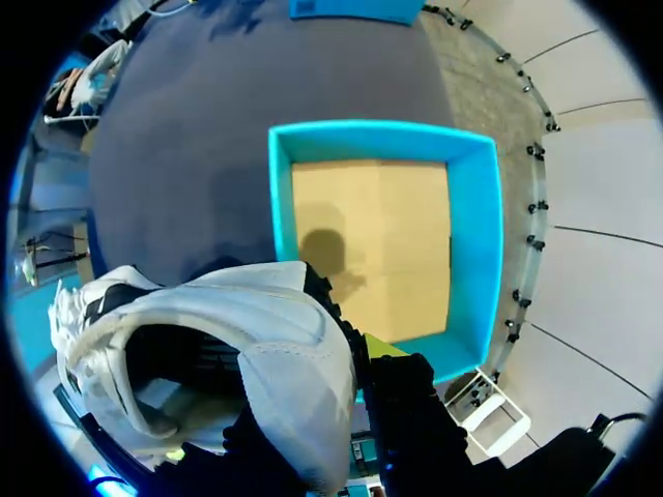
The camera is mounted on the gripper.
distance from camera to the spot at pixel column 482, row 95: 1.087 m
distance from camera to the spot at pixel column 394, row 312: 0.401 m
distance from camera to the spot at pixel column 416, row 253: 0.386 m
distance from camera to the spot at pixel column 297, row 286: 0.115 m
